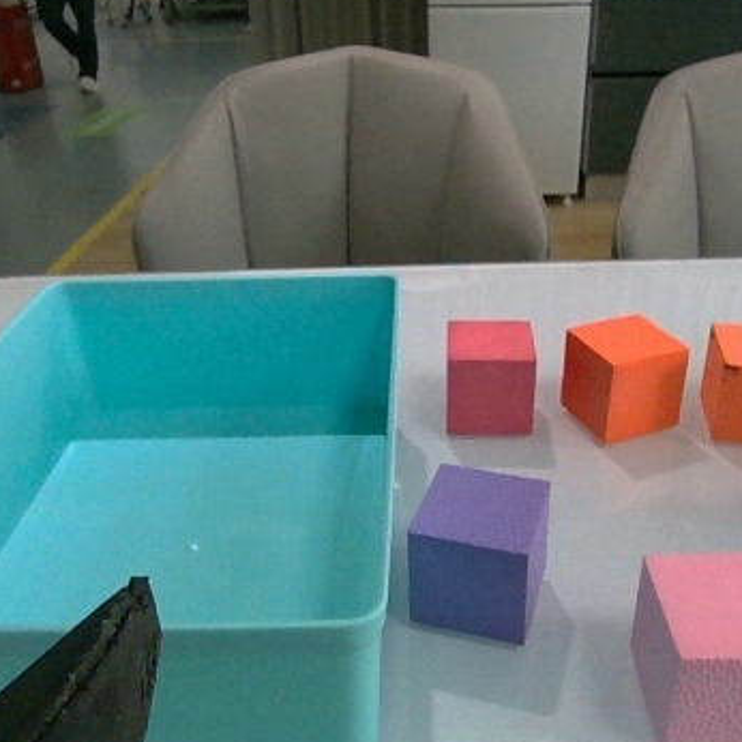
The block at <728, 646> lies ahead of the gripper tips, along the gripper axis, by 17 cm.
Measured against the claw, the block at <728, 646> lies right.
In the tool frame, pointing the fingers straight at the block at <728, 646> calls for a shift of 12 cm right and 19 cm down.
